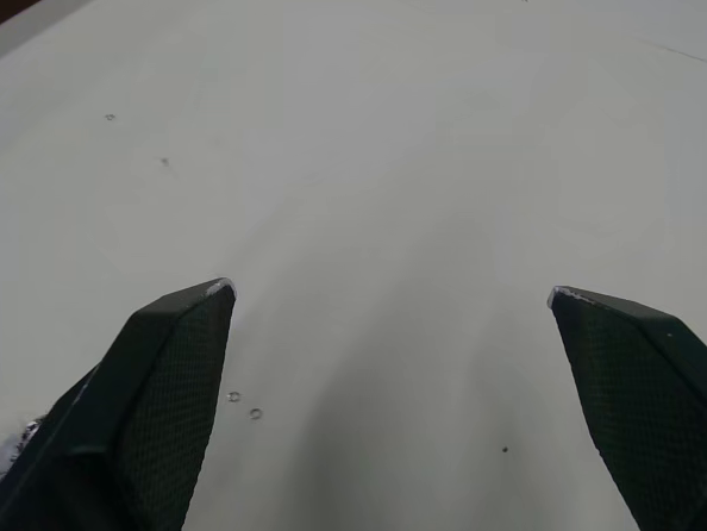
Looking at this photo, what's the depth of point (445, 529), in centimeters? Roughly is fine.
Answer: 11 centimeters.
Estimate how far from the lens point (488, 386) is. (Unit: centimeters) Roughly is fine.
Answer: 12 centimeters from the camera.
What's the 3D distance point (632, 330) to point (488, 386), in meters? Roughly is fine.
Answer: Somewhere around 0.06 meters.
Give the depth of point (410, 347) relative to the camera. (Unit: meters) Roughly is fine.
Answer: Maybe 0.13 meters.
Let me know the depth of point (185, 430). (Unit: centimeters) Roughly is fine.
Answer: Maybe 7 centimeters.
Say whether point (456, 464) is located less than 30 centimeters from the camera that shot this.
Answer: yes
